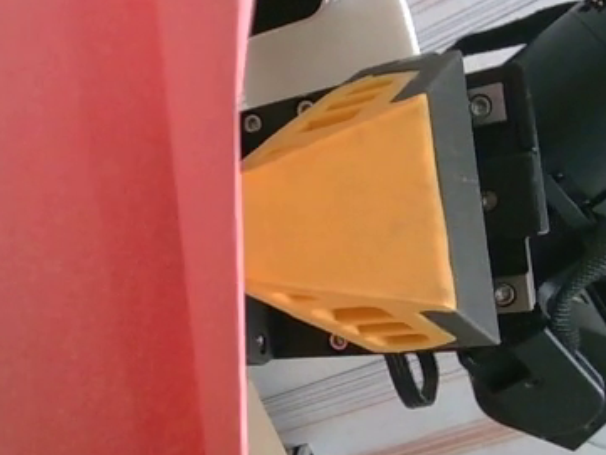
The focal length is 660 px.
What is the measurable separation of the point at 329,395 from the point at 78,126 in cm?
69.3

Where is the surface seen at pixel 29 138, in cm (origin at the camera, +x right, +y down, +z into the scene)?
(-4.4, -1.4, 10.1)

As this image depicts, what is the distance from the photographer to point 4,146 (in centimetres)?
10.1

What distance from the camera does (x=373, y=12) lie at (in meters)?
0.180

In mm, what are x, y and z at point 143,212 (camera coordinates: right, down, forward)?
(-25, -2, 101)

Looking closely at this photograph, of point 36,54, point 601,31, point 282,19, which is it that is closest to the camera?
point 36,54

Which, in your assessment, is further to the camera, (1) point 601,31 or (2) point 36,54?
(1) point 601,31

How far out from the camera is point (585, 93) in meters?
0.217

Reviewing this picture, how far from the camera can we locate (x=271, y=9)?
175mm

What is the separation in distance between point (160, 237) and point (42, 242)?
20 millimetres

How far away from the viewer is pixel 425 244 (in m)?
0.102

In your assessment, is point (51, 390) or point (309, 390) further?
point (309, 390)

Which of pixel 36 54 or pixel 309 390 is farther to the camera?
pixel 309 390

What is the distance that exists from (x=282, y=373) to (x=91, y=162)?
0.681 m

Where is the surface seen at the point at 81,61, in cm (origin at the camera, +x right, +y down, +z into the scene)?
(-3.4, -2.6, 10.0)

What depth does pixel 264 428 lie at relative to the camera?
68.3 cm

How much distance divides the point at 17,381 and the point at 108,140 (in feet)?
0.142

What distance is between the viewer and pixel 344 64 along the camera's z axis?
186 mm

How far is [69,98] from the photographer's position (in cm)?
10.1

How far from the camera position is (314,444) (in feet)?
2.548

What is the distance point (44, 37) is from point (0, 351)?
52mm

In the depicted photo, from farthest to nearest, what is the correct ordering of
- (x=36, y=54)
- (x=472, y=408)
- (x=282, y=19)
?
(x=472, y=408), (x=282, y=19), (x=36, y=54)

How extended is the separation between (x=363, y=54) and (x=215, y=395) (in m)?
0.137
